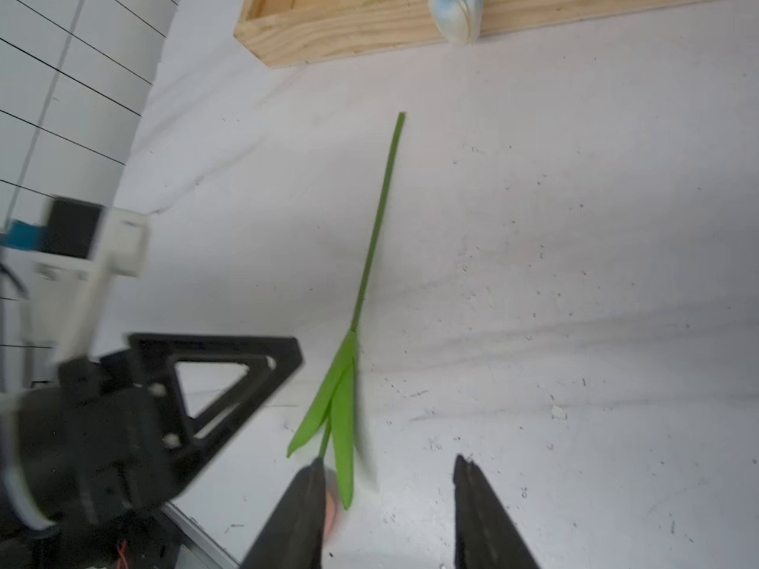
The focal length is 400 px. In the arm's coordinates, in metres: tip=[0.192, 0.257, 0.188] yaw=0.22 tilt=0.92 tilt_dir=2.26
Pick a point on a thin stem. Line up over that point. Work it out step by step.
Thin stem: pixel (369, 259)
Spot straight below the gripper: (537, 439)
Offset right in the image ~ -0.117 m
Offset up in the image ~ 0.122 m
Image right, in the arm's axes = (cos(yaw), sin(yaw)) = (cos(0.22), sin(0.22)) = (0.976, 0.218)
Image up, in the arm's axes = (-sin(yaw), cos(yaw)) = (-0.218, 0.976)
Move = offset right * image right + offset up * image up = -0.117 * (0.976, 0.218) + 0.122 * (-0.218, 0.976) = (-0.141, 0.094) m
New position = tip + move = (0.192, 0.257) + (-0.141, 0.094) = (0.051, 0.351) m
Distance to move = sqrt((-0.141)**2 + 0.094**2) = 0.169 m
Lined up already (within 0.02 m)? 0.169 >= 0.02, so no
